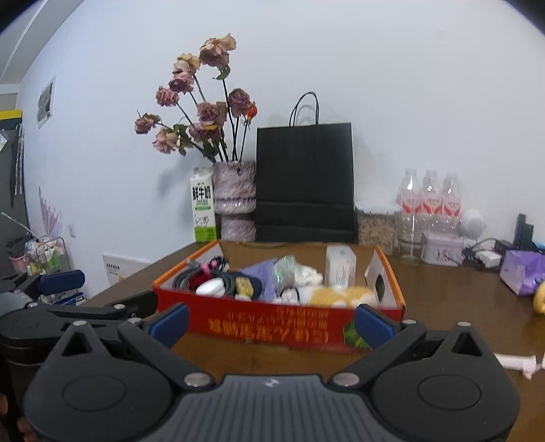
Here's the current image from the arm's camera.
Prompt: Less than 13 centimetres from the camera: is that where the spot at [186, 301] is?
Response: No

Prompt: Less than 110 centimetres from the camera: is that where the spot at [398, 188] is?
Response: Yes

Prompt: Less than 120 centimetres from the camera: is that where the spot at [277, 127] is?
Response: Yes

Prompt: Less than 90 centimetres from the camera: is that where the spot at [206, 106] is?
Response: Yes

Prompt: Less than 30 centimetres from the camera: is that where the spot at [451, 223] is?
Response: No

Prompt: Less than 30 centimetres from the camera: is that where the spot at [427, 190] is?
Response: No

